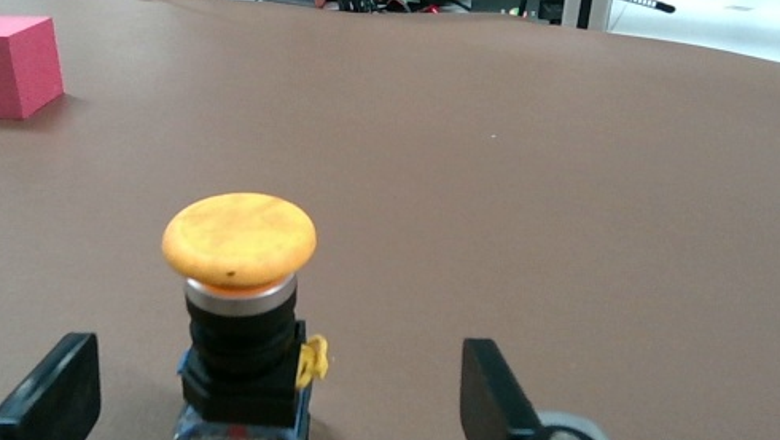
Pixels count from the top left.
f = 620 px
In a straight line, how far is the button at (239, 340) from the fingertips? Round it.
2 cm.

